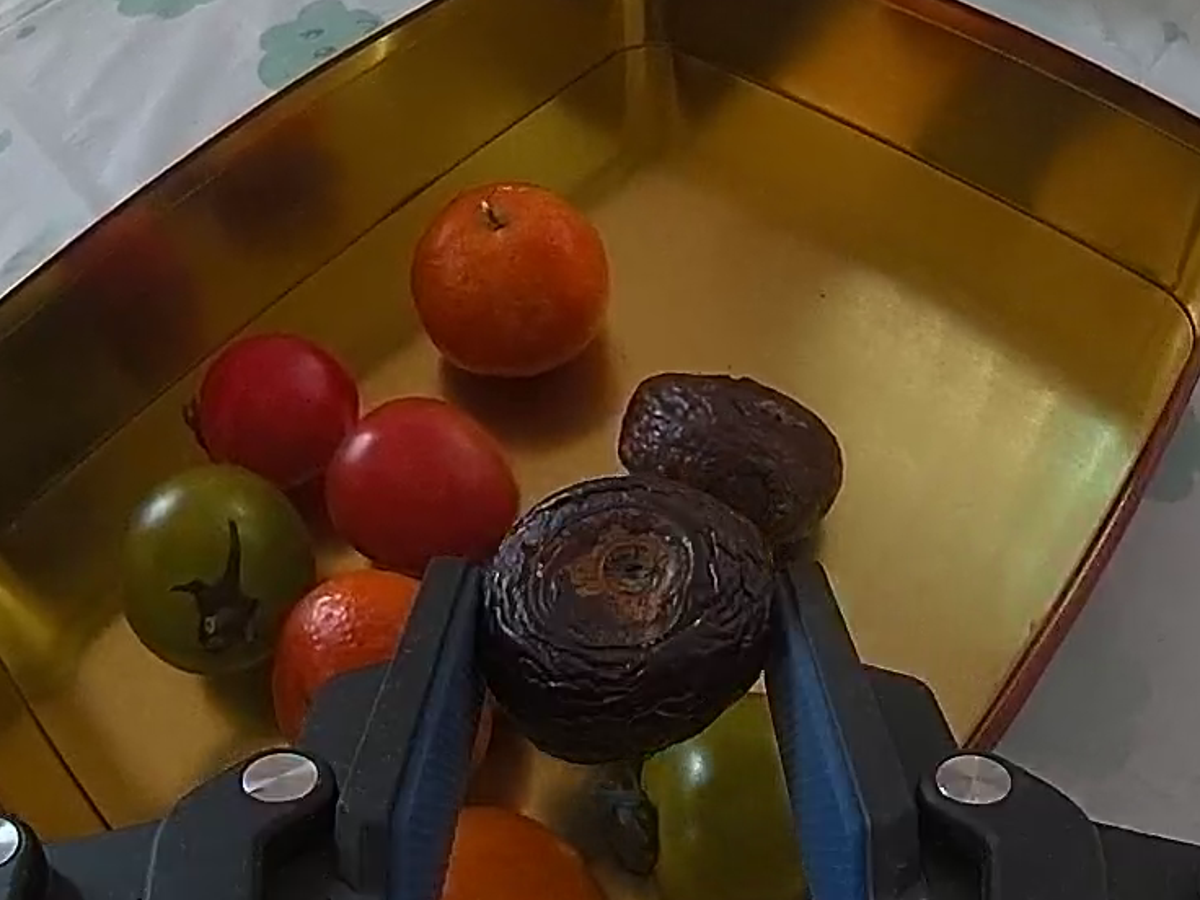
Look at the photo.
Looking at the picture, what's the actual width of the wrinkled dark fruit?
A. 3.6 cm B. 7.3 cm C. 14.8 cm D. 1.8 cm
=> A.
